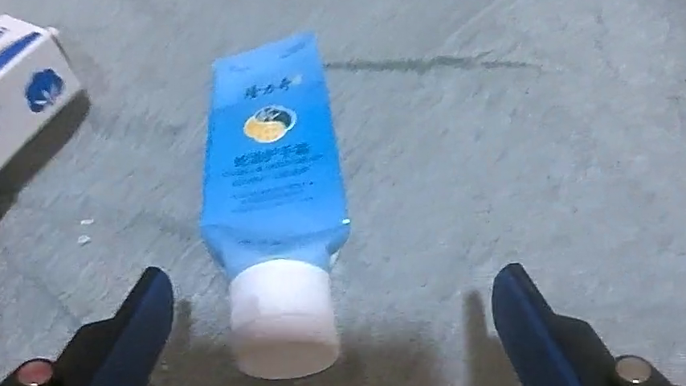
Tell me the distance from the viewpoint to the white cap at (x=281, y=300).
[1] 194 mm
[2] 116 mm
[2]
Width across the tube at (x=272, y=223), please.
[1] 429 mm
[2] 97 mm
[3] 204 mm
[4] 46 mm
[4]
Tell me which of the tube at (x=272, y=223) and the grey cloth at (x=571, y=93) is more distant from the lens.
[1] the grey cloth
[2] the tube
[1]
